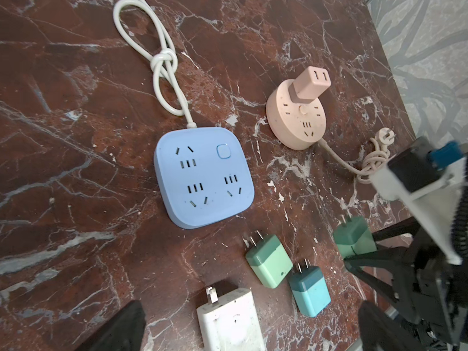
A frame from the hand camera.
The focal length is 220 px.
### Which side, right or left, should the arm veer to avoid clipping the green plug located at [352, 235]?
left

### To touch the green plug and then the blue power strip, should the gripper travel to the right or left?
left

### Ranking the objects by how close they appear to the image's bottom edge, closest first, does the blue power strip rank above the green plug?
no

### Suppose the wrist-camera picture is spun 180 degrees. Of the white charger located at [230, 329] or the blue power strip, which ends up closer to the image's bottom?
the blue power strip

